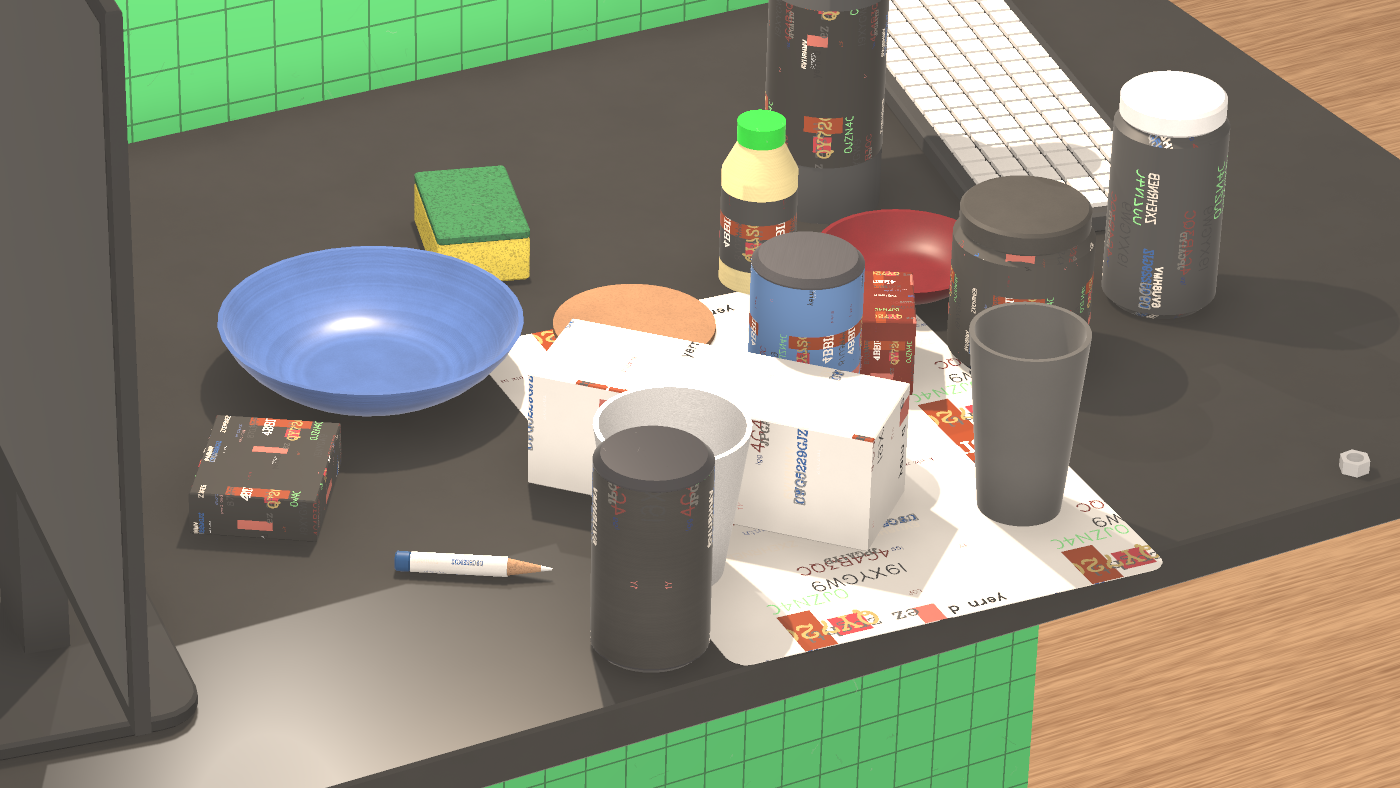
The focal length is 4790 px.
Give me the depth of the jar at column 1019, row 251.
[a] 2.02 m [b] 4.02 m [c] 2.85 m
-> [c] 2.85 m
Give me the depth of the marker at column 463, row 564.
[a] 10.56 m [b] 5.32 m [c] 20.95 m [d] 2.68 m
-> [d] 2.68 m
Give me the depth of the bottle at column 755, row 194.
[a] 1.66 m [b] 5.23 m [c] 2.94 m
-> [c] 2.94 m
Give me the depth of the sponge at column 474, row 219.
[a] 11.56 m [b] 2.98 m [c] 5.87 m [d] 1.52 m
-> [b] 2.98 m
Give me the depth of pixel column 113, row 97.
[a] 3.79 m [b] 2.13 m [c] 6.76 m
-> [b] 2.13 m
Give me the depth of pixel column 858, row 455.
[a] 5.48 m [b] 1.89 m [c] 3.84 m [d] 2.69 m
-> [d] 2.69 m
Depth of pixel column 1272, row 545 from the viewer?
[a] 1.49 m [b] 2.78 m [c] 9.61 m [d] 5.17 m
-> [b] 2.78 m
